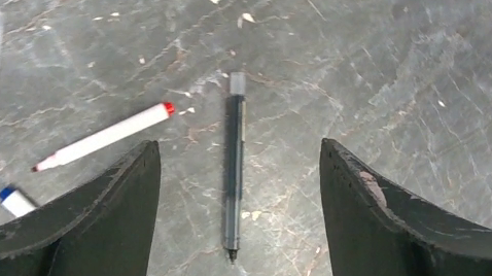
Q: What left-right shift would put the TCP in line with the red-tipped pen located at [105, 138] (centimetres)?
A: 7.9 cm left
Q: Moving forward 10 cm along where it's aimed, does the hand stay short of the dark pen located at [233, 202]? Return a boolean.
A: false
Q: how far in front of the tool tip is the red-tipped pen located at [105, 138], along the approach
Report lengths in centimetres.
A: 6.5 cm
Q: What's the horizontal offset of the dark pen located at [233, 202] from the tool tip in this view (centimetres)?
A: 0.5 cm left
